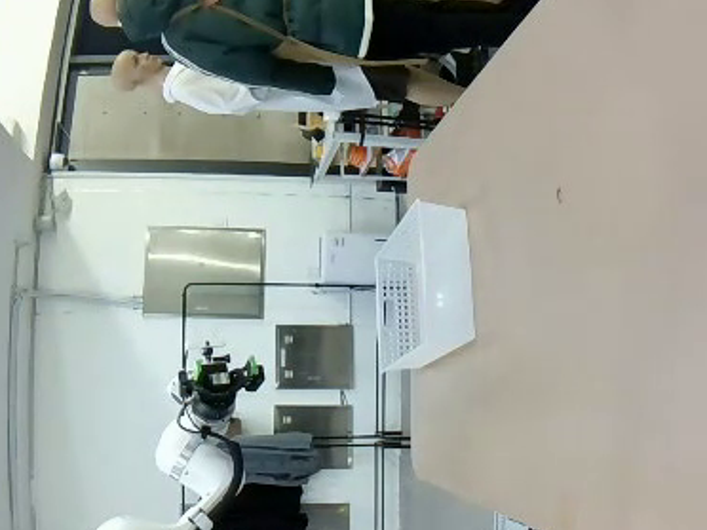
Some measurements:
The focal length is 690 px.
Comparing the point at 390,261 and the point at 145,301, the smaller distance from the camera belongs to the point at 390,261.
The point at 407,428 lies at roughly 4.13 m from the camera.
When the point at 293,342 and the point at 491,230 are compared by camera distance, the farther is the point at 293,342.
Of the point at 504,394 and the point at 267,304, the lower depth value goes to the point at 504,394.
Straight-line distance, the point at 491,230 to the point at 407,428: 3.41 m.
